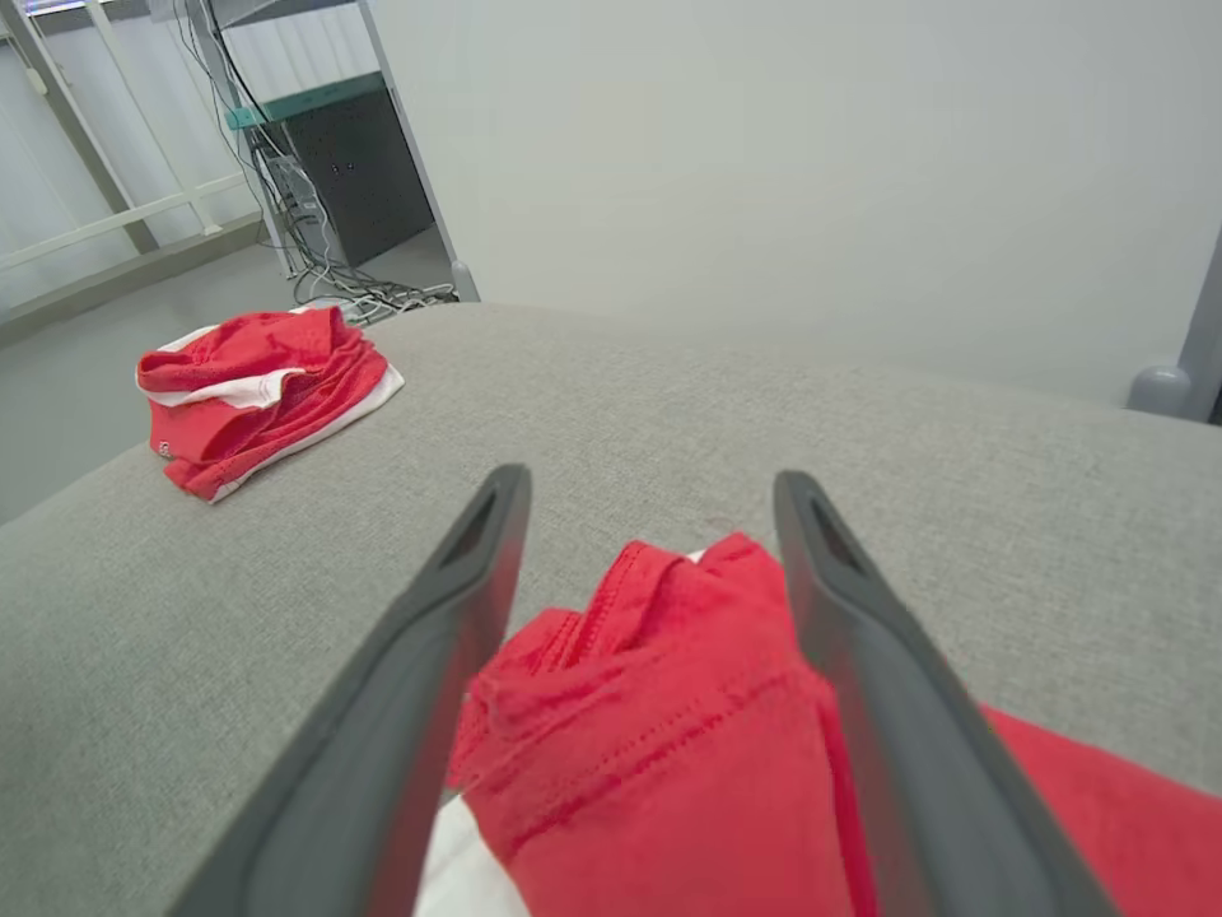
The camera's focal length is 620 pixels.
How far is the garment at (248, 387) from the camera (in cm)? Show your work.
Physical span ≈ 14.7 cm
Endpoints: (150, 445), (354, 327)
Span in the image = √((354 - 150)² + (445 - 327)²) = 236 px
Depth = focal length · physical span / span in the image = 620 · 14.7 / 236 = 38.6 cm
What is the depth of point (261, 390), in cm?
35.5
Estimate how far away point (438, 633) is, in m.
0.074
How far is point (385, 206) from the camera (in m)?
2.006
